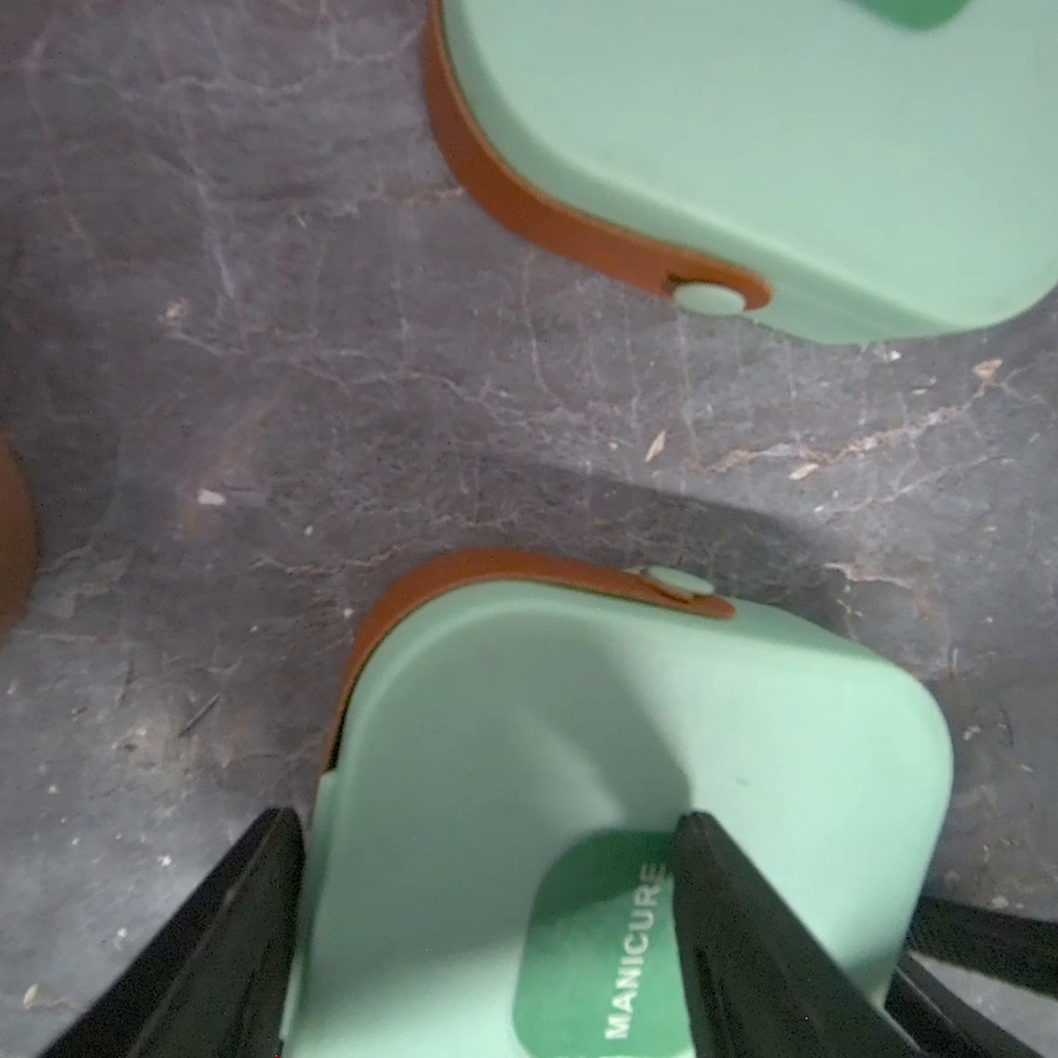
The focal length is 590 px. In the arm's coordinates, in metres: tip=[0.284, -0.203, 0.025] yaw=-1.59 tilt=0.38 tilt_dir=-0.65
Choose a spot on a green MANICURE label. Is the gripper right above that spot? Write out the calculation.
Green MANICURE label: pixel (581, 915)
Going straight down, the gripper lands at: (481, 850)
Offset right in the picture ≈ 0.014 m
Offset up in the picture ≈ -0.008 m
Picture right, in the arm's axes = (cos(yaw), sin(yaw)) = (cos(-1.59), sin(-1.59)) = (-0.019, -1.000)
Picture up, in the arm's axes = (-sin(yaw), cos(yaw)) = (1.000, -0.019)
Move = offset right × picture right + offset up × picture up = 0.014 × (-0.019, -1.000) + (-0.008) × (1.000, -0.019) = (-0.008, -0.014) m
Goal = tip + move = (0.284, -0.203) + (-0.008, -0.014) = (0.276, -0.217) m
Distance to move = √((-0.008)² + (-0.014)²) = 0.016 m
Lined up (within 0.02 m)? 0.016 < 0.02, so yes
